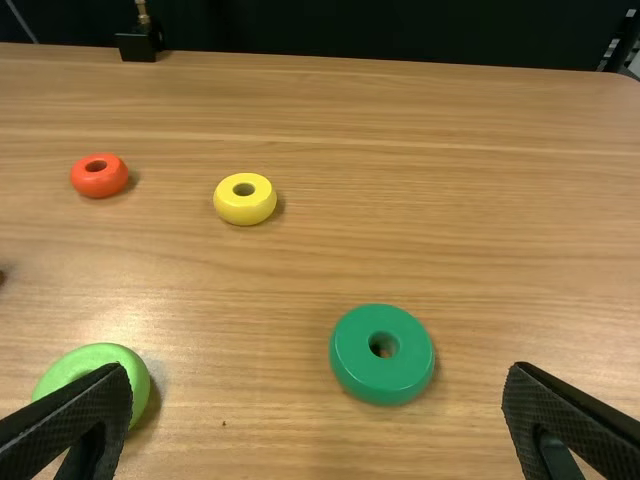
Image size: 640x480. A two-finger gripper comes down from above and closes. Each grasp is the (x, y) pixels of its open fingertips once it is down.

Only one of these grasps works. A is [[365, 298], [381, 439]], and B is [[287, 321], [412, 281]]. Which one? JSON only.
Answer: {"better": "A", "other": "misses"}

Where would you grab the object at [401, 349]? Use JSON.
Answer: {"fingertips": [[314, 336], [448, 386]]}

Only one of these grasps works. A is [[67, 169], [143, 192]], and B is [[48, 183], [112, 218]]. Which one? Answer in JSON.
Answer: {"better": "A", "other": "slips"}

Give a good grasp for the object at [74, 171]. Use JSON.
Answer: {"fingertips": [[60, 194], [141, 170]]}

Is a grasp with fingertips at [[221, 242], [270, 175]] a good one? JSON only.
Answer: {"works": true}

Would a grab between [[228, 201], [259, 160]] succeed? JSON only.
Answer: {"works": false, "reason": "finger_hits_object"}

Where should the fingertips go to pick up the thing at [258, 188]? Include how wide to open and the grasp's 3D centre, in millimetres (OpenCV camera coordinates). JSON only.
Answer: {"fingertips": [[202, 209], [289, 201]], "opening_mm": 69, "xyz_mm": [-53, -29, 310]}

